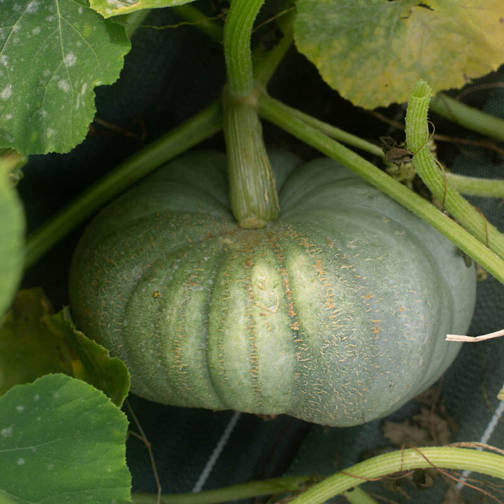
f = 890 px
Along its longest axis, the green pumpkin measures 275 mm.
